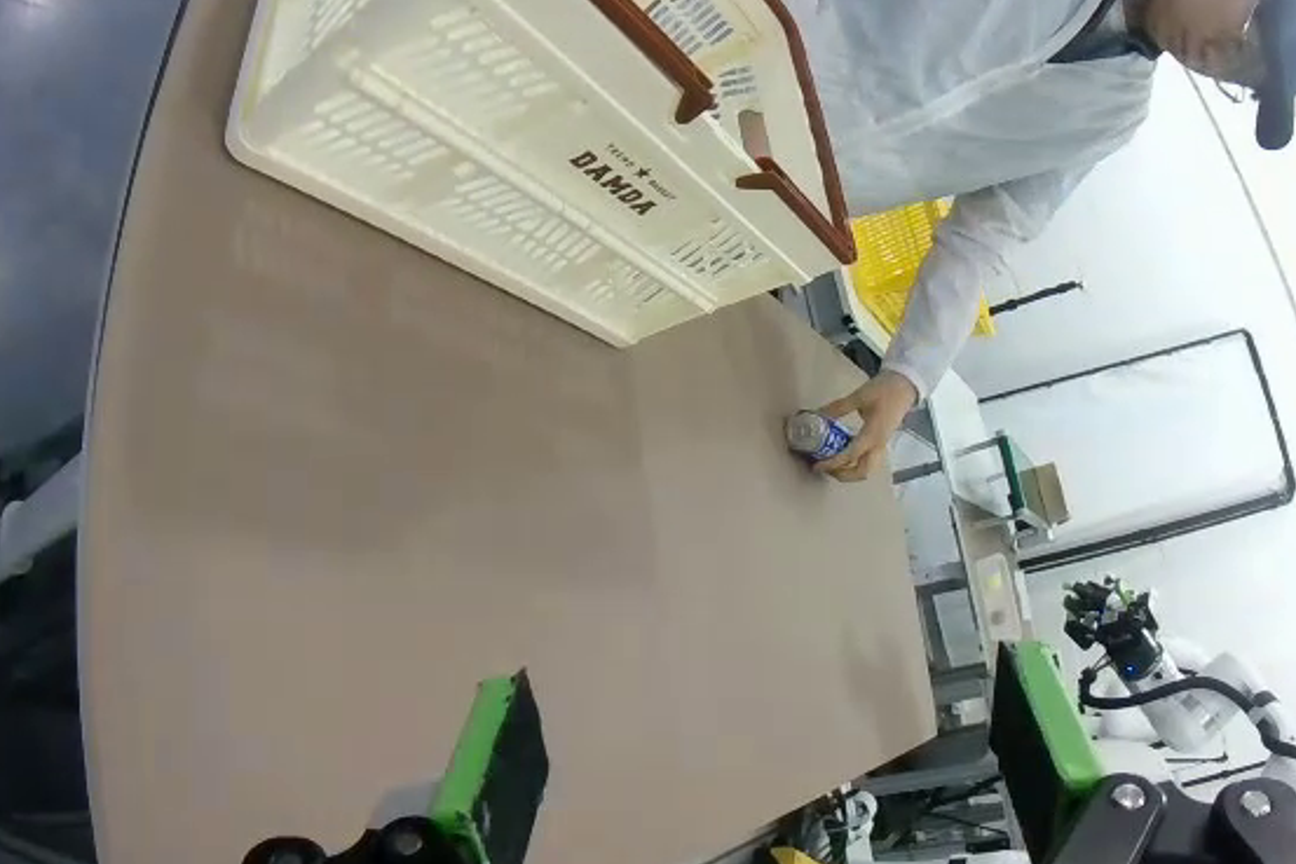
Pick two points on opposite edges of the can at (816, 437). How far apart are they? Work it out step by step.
Actual span ≈ 7.0 cm
Edge pixels: (786, 422), (841, 449)
Apparent span = √((841 - 786)² + (449 - 422)²) = 61 px
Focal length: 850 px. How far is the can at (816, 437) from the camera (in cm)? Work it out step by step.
Depth = focal length × actual span / apparent span = 850 × 7.0 / 61 = 97.5 cm
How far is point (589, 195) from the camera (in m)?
0.470
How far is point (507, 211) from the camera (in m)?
0.467
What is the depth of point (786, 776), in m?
0.744
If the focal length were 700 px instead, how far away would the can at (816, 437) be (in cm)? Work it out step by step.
Depth = focal length × actual span / apparent span = 700 × 7.0 / 61 = 80.3 cm
